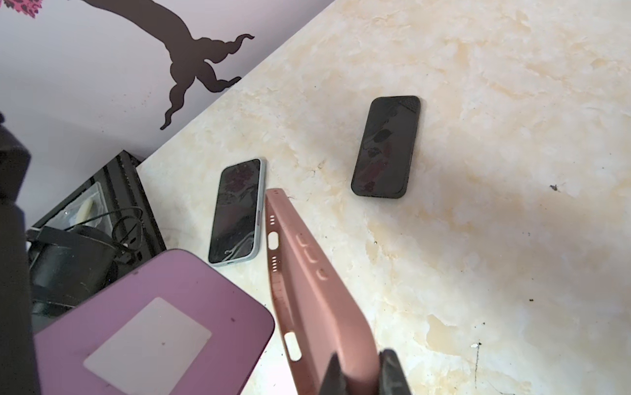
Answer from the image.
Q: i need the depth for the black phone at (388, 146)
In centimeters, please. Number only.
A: 43.0
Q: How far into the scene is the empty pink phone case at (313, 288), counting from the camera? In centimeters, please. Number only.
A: 10.8
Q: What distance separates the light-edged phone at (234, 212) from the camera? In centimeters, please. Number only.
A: 49.1
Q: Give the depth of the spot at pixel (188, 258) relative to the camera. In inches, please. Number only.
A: 7.4
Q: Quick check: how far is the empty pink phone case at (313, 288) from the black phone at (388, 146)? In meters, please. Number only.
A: 0.350
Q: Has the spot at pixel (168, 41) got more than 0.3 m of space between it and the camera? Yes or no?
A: yes
